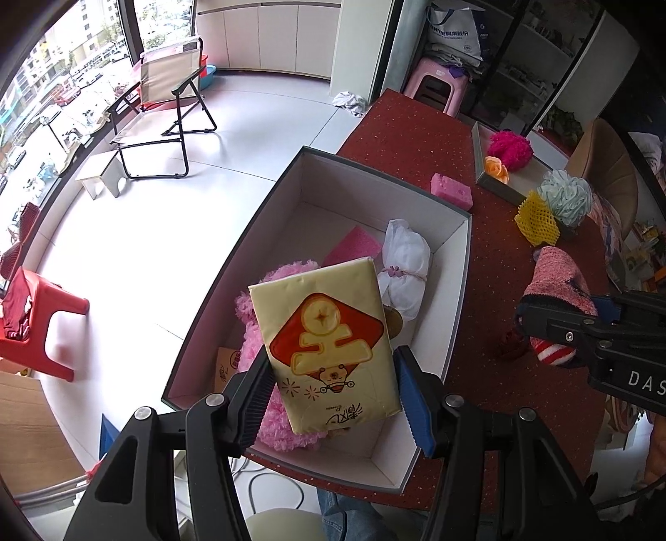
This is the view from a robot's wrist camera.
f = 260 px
depth at the spot at pixel <534, 246>:
365 mm
the spot at pixel <387, 284> depth estimate:
263 mm
farther object (the spot at pixel <232, 138> | the spot at pixel <125, 331>):
the spot at pixel <232, 138>
